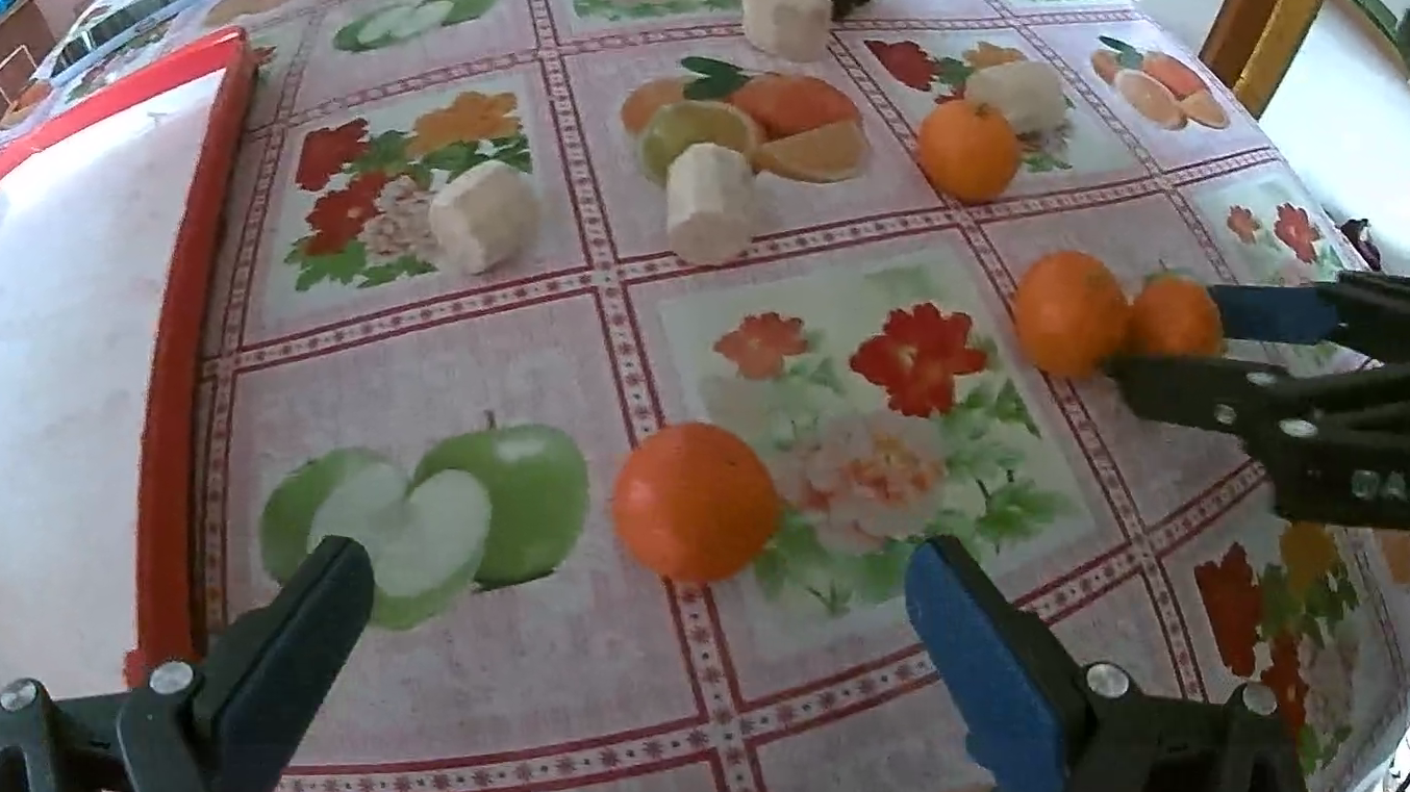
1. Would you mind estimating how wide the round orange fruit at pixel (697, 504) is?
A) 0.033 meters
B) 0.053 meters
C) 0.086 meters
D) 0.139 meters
A)
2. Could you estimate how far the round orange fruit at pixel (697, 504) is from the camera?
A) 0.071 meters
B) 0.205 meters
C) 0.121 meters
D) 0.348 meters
C)
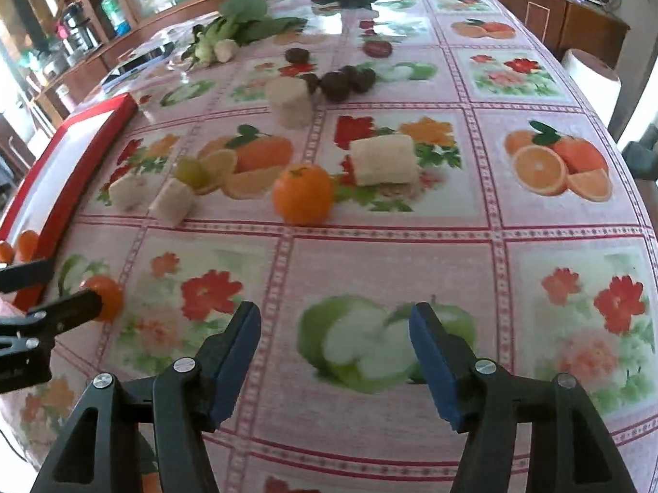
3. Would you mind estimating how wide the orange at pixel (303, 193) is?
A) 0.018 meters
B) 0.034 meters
B)
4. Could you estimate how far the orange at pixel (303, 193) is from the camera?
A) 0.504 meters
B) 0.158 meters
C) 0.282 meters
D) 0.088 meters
B)
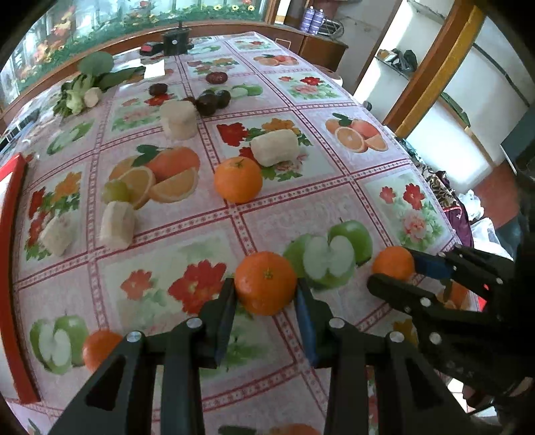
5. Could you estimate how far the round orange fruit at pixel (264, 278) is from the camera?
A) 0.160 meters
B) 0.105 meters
B)
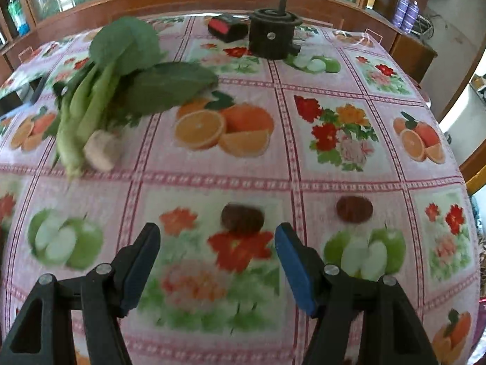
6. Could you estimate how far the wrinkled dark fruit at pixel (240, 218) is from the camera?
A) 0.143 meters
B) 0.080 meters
A)
